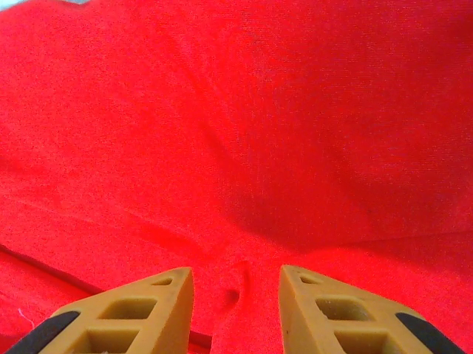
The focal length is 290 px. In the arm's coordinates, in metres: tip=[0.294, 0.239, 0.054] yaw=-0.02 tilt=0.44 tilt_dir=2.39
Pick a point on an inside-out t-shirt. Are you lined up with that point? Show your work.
Inside-out t-shirt: pixel (244, 133)
Where the gripper would land: (266, 237)
Offset right in the image ≈ -0.010 m
Offset up in the image ≈ 0.046 m
Image right, in the arm's axes = (cos(yaw), sin(yaw)) = (cos(-0.02), sin(-0.02)) = (1.000, -0.020)
Image up, in the arm's axes = (-sin(yaw), cos(yaw)) = (0.020, 1.000)
Move = offset right × image right + offset up × image up = -0.010 × (1.000, -0.020) + 0.046 × (0.020, 1.000) = (-0.009, 0.046) m
Target = tip + move = (0.294, 0.239) + (-0.009, 0.046) = (0.285, 0.285) m
Length of the move = √((-0.009)² + 0.046²) = 0.047 m
Lined up (within 0.02 m)? 0.047 ≥ 0.02, so no
